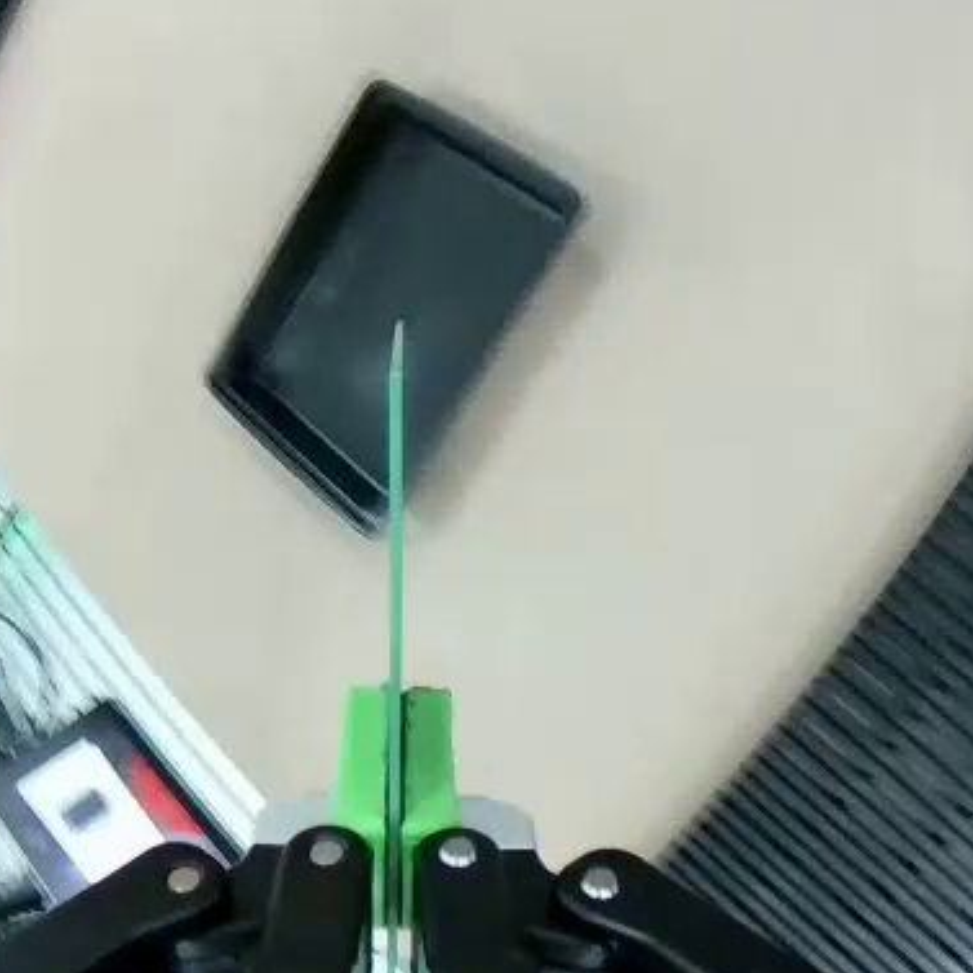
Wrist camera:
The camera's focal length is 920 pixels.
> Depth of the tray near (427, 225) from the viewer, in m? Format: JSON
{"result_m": 0.451}
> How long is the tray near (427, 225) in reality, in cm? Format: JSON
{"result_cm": 19.1}
